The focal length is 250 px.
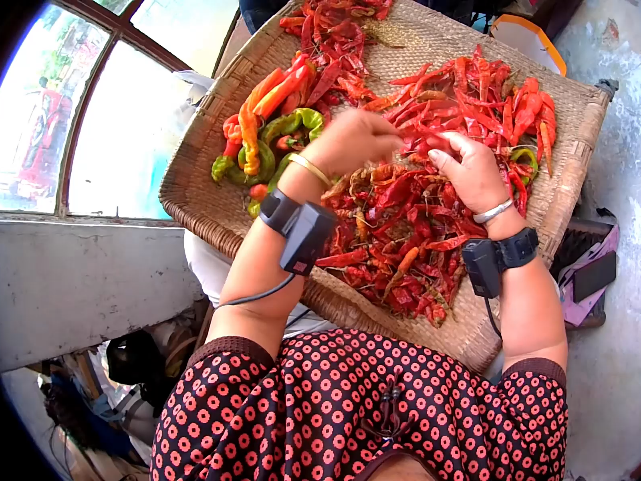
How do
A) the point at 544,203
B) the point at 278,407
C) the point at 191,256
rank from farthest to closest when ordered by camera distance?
1. the point at 191,256
2. the point at 544,203
3. the point at 278,407

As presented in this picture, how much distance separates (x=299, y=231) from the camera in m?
0.224

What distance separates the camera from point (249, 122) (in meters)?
0.327

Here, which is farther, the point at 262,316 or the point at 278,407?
the point at 262,316

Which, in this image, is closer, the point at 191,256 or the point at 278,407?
the point at 278,407

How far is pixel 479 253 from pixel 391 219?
0.165 m

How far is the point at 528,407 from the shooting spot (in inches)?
5.51

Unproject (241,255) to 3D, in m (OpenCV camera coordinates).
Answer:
(-0.086, 0.016, 0.260)

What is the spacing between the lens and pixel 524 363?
0.193 metres

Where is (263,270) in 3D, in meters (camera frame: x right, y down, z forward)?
(-0.059, 0.031, 0.251)

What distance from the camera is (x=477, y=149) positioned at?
0.210 meters

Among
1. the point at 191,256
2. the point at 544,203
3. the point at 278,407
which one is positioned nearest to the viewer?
the point at 278,407

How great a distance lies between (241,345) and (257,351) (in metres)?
0.017

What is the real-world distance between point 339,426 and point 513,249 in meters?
0.240

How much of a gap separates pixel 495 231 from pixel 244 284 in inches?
10.86

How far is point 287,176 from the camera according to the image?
0.245 m

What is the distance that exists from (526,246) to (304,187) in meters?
0.243

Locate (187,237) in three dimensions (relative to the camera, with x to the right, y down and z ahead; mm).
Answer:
(-233, -4, 387)

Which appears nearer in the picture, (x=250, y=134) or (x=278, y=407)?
(x=278, y=407)

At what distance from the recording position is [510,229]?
0.658 ft

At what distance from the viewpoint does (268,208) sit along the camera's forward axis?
24.9 centimetres

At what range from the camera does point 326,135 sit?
9.29 inches

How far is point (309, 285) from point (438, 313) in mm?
199
